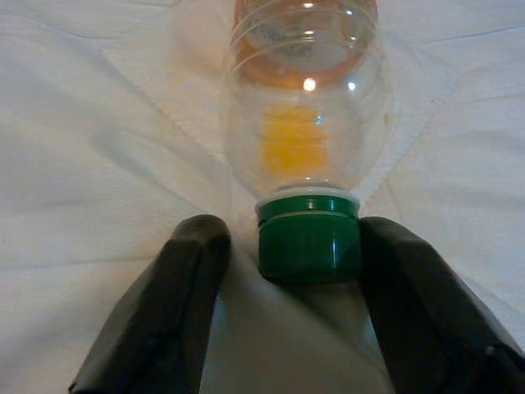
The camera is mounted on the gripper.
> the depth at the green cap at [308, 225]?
About 8.5 cm.
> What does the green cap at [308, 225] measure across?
Looks like 2.7 cm.
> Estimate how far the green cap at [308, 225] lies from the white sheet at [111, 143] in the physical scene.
Just about 7.4 cm.
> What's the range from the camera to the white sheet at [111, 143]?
11.3 cm from the camera.
